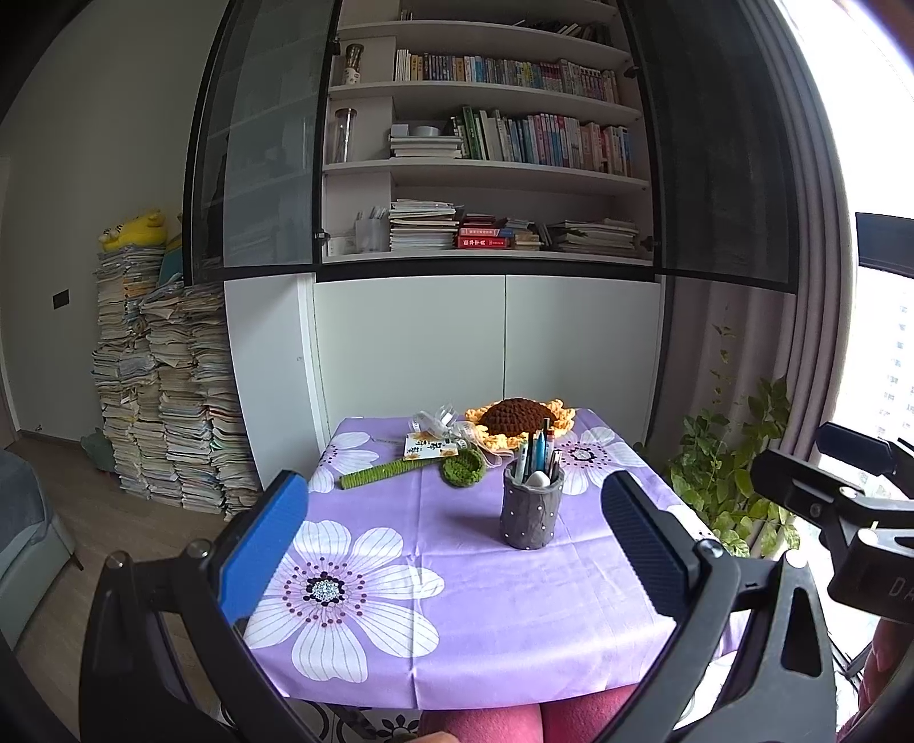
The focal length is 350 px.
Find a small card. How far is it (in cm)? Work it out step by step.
Pixel: (420, 444)
Edge pixels: (405, 446), (457, 446)
Size in the image = 457 - 405 = 52 px
Physical size ~ 9.3 cm
Distance = focal length * physical size / size in the image = 350 * 9.3 / 52 = 62.6 cm
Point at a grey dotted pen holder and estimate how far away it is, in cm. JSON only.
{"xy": [528, 509], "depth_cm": 37.5}
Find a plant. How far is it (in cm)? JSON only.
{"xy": [709, 473], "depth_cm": 64.9}
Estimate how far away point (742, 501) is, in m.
0.615
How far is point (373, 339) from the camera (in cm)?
92.8
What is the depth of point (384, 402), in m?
0.983
